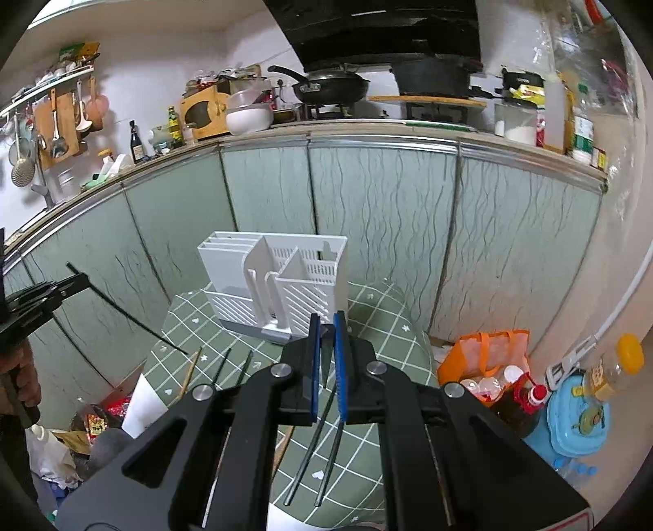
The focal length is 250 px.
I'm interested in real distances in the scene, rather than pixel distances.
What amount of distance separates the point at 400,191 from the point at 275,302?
478 mm

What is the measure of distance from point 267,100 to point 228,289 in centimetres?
77.3

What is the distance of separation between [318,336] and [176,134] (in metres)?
1.53

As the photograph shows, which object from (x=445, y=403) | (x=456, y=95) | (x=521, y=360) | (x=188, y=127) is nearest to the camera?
(x=445, y=403)

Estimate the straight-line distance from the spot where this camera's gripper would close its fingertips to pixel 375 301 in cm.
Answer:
39.9

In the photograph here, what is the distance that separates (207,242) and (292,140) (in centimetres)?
50.8

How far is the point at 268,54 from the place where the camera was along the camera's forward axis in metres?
1.12

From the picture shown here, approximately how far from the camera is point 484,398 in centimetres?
46.5

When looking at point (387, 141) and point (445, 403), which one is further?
point (387, 141)

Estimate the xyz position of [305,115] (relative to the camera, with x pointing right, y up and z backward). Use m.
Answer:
(-0.092, 0.732, -1.113)

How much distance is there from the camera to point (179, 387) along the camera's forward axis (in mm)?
353

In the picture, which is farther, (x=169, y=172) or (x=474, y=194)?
(x=169, y=172)

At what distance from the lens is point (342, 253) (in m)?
0.34

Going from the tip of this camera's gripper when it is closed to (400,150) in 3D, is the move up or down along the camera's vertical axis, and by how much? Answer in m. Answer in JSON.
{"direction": "up", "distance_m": 0.328}

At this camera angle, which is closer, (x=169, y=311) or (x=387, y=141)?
(x=169, y=311)

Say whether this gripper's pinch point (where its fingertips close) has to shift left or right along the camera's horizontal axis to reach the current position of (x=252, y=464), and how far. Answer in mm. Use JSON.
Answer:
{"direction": "left", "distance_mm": 18}

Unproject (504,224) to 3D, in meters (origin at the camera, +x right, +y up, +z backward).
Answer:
(0.464, 0.096, -0.521)

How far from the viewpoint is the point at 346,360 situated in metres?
0.09

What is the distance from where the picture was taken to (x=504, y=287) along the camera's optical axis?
59.8cm

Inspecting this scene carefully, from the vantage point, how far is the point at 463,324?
0.74m

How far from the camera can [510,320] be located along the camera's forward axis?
629 millimetres

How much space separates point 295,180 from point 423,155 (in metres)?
0.43

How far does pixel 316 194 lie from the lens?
811 millimetres

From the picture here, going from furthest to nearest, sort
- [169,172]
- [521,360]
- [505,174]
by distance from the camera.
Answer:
[169,172], [521,360], [505,174]

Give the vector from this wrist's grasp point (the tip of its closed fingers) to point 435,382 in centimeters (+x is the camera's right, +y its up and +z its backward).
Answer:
(17.7, -15.7, -21.1)

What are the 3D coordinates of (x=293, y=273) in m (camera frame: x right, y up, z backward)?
(-0.047, -0.018, -0.379)

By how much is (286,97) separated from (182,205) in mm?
908
